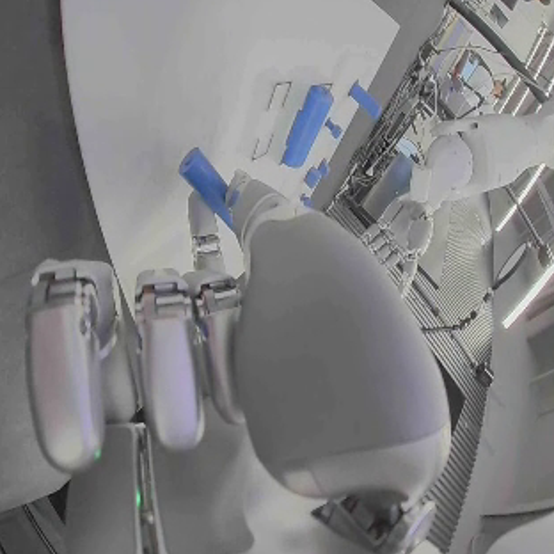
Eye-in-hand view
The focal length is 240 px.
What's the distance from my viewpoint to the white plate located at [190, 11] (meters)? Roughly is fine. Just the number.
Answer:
0.07
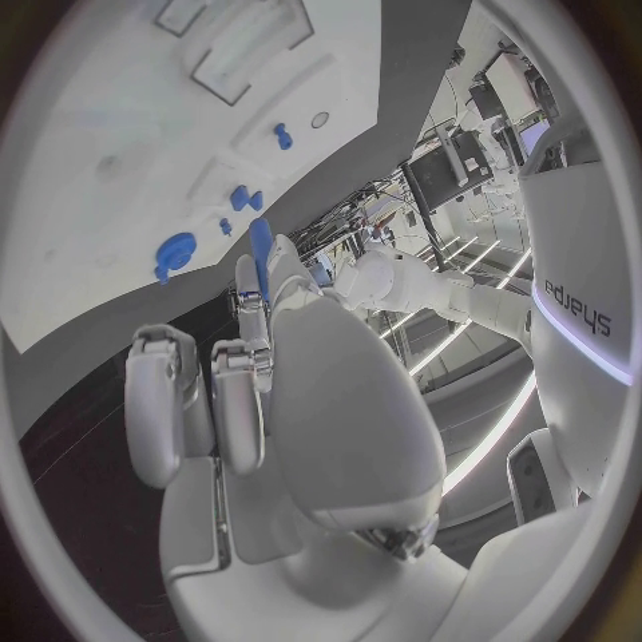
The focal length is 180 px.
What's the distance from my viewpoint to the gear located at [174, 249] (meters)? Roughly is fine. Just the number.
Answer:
0.19
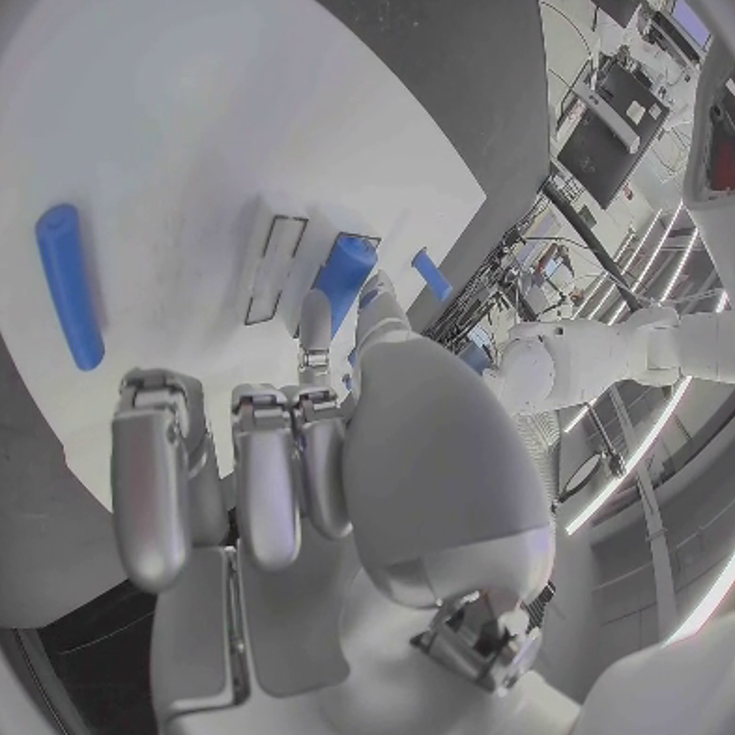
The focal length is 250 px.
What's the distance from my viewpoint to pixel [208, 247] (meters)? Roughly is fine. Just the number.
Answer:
0.09
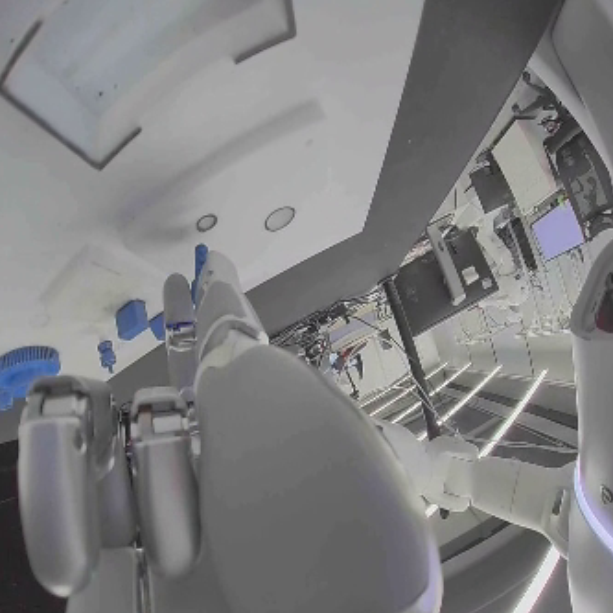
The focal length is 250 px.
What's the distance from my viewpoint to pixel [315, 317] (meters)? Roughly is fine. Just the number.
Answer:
0.64
